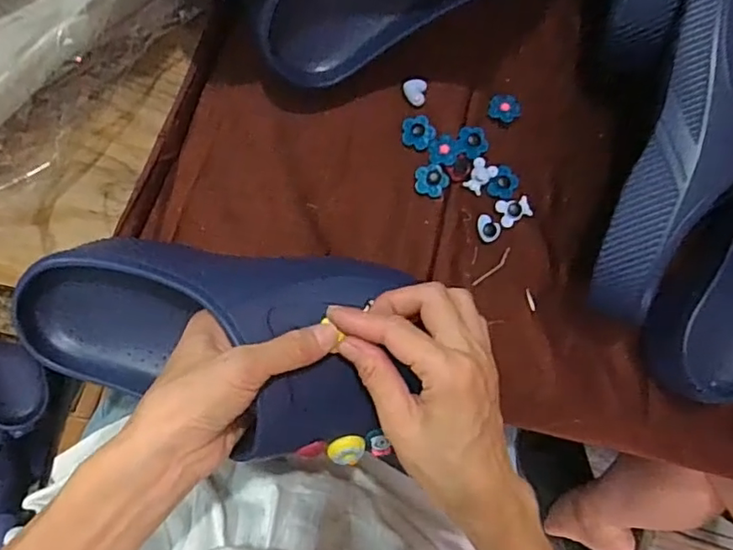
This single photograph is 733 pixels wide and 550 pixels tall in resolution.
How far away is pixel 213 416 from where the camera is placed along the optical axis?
0.288 m

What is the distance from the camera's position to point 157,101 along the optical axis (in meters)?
0.418

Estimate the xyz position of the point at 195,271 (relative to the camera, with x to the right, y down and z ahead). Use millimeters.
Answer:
(-101, -2, 342)

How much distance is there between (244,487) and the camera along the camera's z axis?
44.0cm

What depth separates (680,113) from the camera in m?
0.375

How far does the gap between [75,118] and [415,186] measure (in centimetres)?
24.4

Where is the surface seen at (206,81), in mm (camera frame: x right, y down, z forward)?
(-117, -141, 424)

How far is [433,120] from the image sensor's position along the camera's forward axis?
447 millimetres

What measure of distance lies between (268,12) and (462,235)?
20.7cm

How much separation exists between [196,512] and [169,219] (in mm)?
206

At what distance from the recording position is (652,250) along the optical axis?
37.5cm

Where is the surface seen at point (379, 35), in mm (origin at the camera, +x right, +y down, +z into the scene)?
(9, -166, 403)

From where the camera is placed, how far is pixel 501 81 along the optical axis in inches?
18.24

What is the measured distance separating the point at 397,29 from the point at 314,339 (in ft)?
0.738

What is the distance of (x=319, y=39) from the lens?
400 mm

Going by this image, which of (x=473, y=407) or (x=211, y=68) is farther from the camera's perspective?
(x=211, y=68)

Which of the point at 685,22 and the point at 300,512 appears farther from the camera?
the point at 300,512

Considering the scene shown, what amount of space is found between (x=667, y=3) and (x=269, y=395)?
36.5 centimetres

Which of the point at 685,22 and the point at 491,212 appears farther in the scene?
the point at 491,212

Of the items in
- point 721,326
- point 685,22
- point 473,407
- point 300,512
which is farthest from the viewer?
point 721,326

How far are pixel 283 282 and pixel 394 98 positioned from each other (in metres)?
0.184

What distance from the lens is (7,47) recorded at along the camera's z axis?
1.205ft

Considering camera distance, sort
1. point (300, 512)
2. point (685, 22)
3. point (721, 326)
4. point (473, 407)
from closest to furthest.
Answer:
point (473, 407), point (685, 22), point (300, 512), point (721, 326)
